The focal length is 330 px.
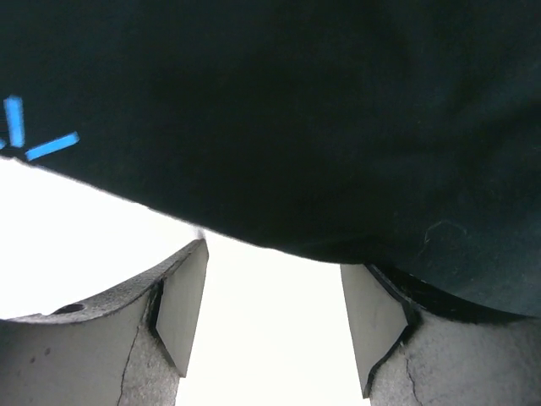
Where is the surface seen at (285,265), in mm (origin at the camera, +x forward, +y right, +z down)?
(160, 5, 29)

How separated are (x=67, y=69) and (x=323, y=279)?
13.4 centimetres

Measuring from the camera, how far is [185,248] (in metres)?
0.127

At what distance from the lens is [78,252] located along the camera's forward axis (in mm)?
151

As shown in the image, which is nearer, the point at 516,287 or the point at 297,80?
the point at 297,80

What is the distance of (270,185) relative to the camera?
0.116 meters

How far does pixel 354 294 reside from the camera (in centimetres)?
12.2

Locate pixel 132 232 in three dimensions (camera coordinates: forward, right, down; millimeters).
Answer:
(148, -64, 12)

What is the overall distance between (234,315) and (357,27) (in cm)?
14.3

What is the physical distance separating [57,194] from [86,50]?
0.069 meters

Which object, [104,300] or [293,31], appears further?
[293,31]

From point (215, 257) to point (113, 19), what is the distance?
0.102 m

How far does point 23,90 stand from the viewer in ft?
0.315

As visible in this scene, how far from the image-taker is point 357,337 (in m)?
0.118

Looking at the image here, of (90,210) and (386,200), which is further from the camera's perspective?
(90,210)

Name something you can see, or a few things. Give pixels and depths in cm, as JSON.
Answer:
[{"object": "dark cloth", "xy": [321, 119], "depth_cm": 11.2}]

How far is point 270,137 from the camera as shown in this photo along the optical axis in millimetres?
111

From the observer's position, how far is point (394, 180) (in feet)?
0.397
